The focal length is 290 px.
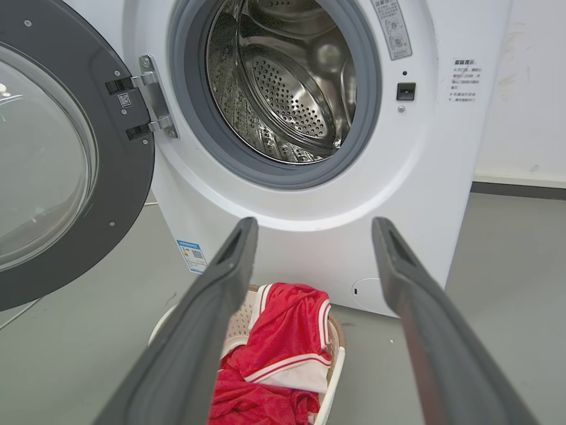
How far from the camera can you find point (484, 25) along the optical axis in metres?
0.279

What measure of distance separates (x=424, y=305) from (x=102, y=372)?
2.568 feet

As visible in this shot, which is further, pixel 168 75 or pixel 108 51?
pixel 168 75

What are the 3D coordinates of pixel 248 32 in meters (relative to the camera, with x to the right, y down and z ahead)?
(-0.092, -0.476, 0.770)

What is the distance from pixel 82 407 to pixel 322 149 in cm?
80.5

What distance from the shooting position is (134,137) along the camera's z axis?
0.506m

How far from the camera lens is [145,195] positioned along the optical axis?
0.550 meters

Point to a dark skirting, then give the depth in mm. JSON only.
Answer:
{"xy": [565, 195], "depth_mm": 833}

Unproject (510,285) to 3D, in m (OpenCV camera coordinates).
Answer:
(0.542, 0.175, 0.645)

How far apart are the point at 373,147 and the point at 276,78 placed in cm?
50.1

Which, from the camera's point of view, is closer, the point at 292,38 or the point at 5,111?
the point at 5,111

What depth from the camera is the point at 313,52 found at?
737 mm

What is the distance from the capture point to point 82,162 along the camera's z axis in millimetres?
460

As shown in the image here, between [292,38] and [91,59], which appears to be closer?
[91,59]

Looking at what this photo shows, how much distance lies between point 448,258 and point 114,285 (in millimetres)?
869

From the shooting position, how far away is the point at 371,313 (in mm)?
654

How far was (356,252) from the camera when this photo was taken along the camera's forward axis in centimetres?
53.1

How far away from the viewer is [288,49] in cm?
75.6
